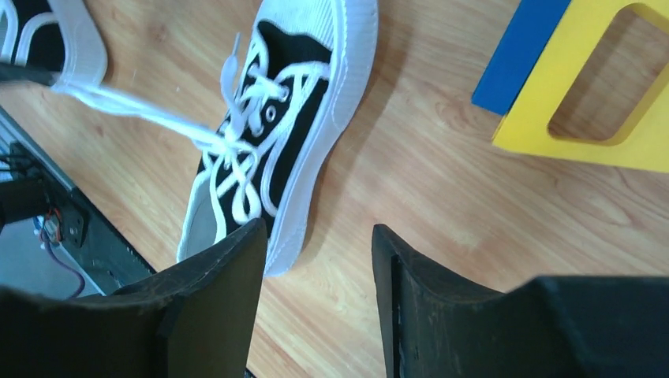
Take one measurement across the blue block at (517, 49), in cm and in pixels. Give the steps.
True size ≈ 2.0 cm
Edge pixels: (501, 40), (536, 60)
Size in pixels = √((536 − 501)² + (60 − 40)²) = 40 px
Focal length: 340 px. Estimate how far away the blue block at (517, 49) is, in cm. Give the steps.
Distance from the camera = focal length × true size / size in pixels = 340 × 2.0 / 40 = 17.0 cm
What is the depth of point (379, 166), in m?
0.257
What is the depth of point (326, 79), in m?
0.197
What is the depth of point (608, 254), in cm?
20.1
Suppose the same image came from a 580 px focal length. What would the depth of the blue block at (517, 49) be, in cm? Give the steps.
Distance from the camera = focal length × true size / size in pixels = 580 × 2.0 / 40 = 29.0 cm
